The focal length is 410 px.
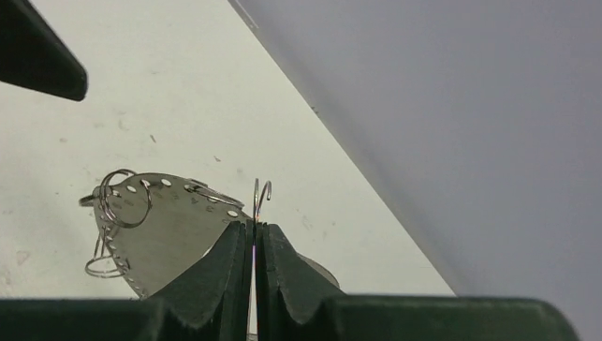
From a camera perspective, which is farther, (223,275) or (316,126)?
(316,126)

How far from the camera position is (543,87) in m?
0.607

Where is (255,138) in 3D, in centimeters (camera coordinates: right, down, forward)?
(-7.3, -5.1, 63.5)

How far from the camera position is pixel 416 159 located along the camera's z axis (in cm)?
74.6

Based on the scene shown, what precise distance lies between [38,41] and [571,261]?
0.746 m

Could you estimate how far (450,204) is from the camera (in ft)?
2.413

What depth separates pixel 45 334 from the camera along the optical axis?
0.095 feet

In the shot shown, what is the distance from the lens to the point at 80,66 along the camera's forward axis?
16.5cm

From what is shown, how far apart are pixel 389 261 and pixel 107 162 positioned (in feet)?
1.490

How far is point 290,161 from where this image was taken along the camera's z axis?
2.155ft

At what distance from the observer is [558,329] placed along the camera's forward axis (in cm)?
3.4

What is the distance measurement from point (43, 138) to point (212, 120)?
0.239m

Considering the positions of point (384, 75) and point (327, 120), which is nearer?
point (384, 75)

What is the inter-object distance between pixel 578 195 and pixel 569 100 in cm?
13.9

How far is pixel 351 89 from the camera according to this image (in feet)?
2.547

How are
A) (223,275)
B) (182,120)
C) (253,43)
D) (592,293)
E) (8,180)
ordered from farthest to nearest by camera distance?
(253,43) > (592,293) > (182,120) > (8,180) > (223,275)

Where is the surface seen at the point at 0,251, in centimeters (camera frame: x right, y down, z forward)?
(-26.5, 7.1, 33.0)

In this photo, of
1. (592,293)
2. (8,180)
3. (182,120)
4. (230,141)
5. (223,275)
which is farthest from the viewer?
(592,293)

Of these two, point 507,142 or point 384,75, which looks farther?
point 384,75

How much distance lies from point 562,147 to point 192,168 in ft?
1.721

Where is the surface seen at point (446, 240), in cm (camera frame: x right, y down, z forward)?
(26.0, 12.6, 76.0)

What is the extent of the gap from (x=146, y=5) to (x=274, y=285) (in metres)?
0.687

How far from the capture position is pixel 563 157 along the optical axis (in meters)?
0.621
